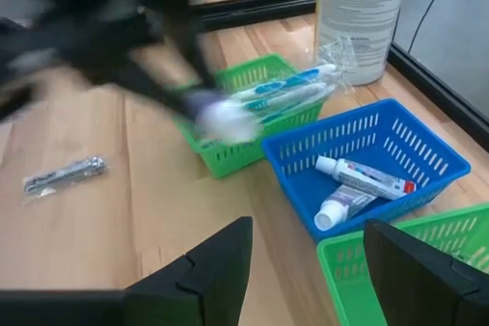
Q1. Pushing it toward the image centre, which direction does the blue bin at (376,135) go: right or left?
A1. Left.

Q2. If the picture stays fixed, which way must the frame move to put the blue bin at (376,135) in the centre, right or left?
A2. Right.

